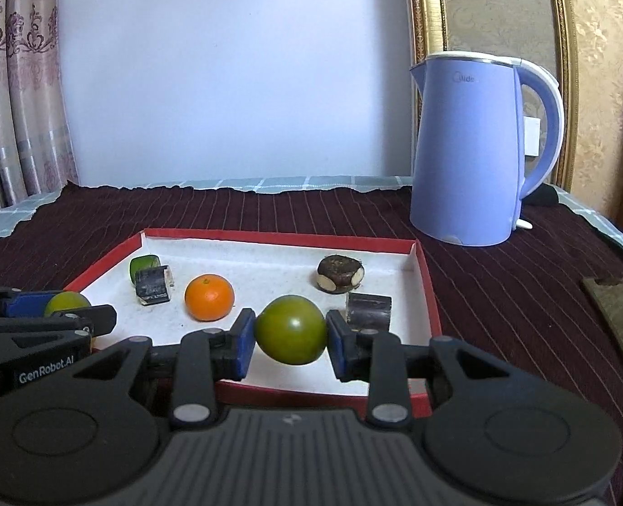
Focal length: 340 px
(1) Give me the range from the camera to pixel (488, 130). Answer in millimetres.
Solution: Approximately 332 millimetres
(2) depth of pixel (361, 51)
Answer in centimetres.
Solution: Approximately 71.7 centimetres
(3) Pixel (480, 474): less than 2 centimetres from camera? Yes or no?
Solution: No
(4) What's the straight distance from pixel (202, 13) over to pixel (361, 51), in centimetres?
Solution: Approximately 46.5 centimetres
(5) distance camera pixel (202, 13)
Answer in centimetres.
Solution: Approximately 73.5 centimetres
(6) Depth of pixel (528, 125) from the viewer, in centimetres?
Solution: Approximately 60.5 centimetres
